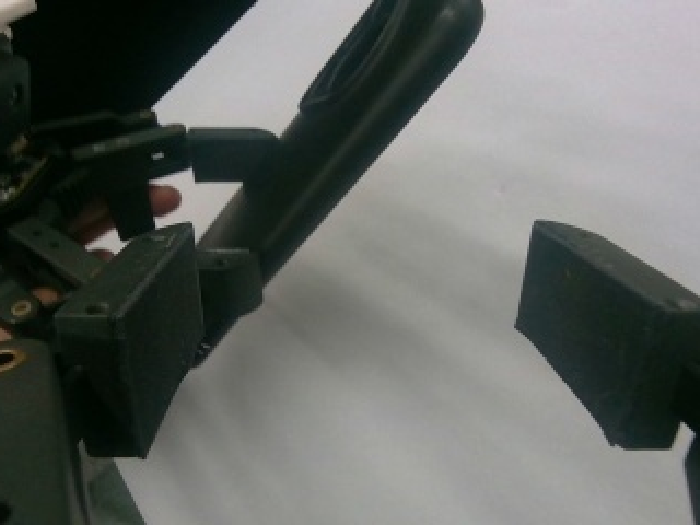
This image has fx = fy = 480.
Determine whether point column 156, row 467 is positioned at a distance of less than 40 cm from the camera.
yes
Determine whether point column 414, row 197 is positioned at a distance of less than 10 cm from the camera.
no
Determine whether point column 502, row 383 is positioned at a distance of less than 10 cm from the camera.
no
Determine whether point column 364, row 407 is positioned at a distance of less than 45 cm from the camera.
yes
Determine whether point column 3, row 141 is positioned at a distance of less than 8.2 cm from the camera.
no
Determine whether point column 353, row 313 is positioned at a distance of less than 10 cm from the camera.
no
